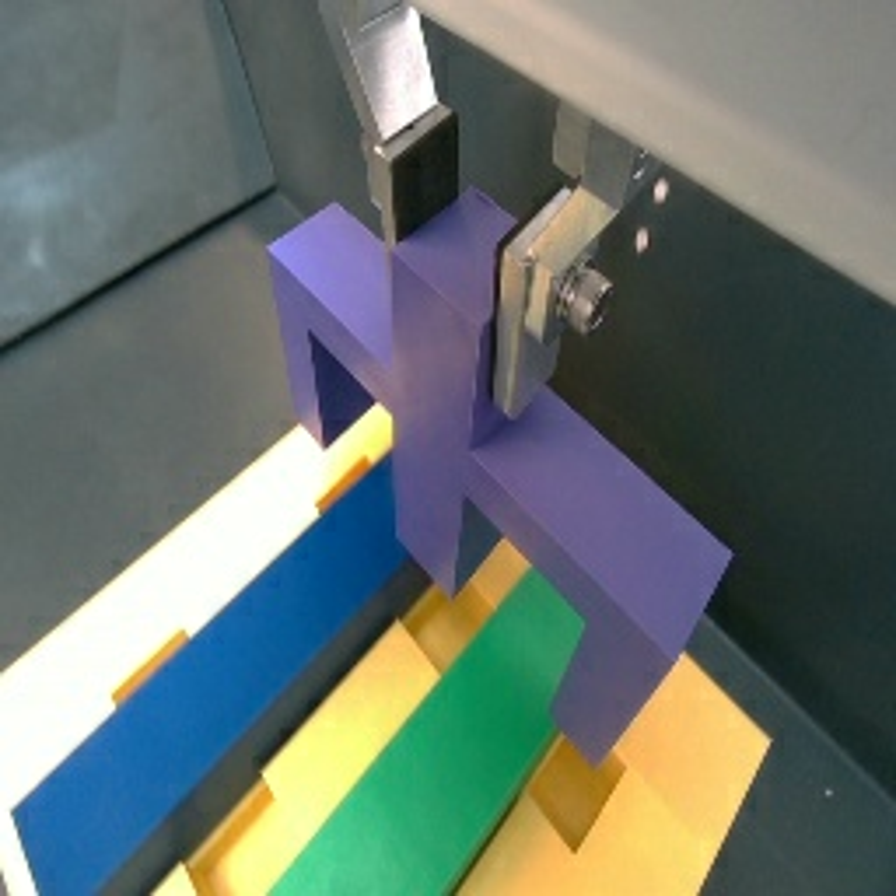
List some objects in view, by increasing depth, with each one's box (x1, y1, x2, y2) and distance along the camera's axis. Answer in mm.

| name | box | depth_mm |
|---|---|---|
| green bar | [273, 570, 581, 896] | 173 |
| blue bar | [14, 462, 406, 896] | 178 |
| yellow notched block | [462, 658, 770, 896] | 199 |

